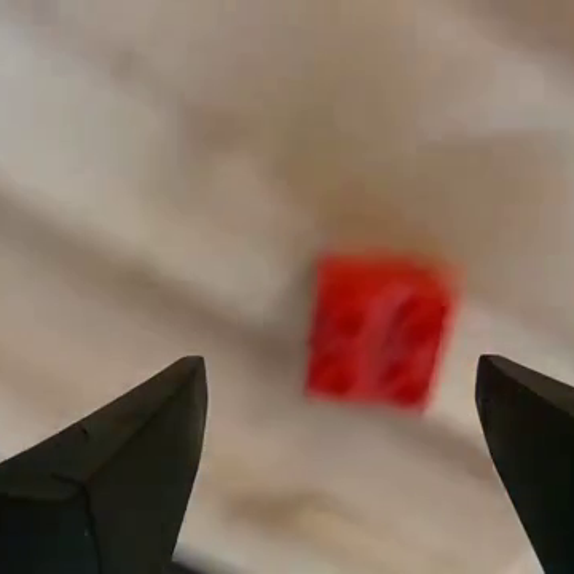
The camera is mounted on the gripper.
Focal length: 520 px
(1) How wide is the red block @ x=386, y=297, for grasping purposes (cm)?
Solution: 3.1 cm
